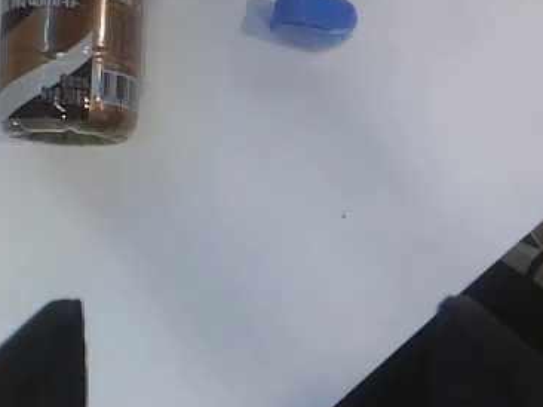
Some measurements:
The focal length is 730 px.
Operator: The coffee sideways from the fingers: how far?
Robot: 7.4 cm to the left.
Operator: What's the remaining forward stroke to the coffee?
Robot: 19.2 cm.
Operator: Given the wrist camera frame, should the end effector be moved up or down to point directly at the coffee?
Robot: Up.
